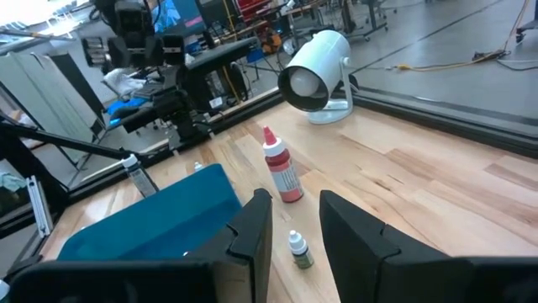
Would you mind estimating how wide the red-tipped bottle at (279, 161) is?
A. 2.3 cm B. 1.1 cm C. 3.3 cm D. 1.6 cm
C. 3.3 cm
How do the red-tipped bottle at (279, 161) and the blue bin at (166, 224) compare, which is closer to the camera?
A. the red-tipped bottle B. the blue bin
A. the red-tipped bottle
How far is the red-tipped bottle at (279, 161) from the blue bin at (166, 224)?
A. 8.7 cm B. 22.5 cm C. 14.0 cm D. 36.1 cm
B. 22.5 cm
